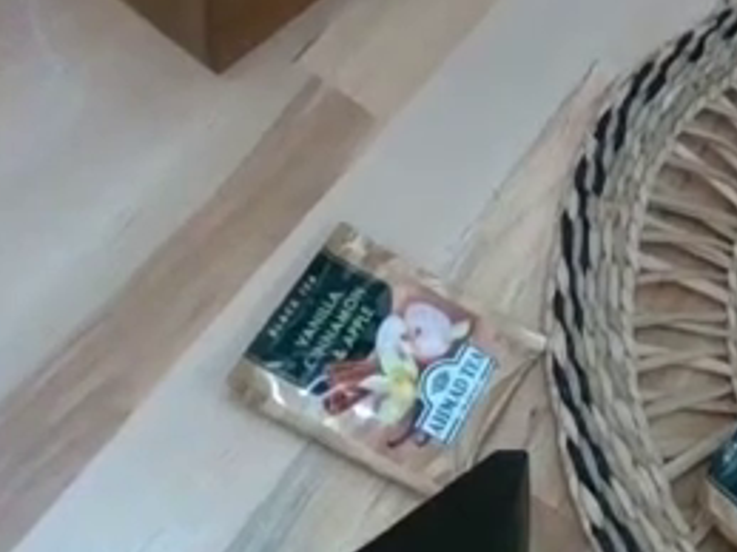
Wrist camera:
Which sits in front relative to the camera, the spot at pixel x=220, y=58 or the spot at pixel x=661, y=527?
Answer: the spot at pixel x=661, y=527
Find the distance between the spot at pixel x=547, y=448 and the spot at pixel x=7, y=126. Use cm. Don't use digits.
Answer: eighteen centimetres
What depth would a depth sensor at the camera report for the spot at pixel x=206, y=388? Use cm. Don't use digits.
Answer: twenty-seven centimetres
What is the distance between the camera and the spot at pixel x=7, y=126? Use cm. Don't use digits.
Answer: thirty centimetres
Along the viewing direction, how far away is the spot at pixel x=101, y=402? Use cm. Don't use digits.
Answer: twenty-seven centimetres
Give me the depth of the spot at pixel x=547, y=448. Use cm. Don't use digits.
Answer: twenty-seven centimetres
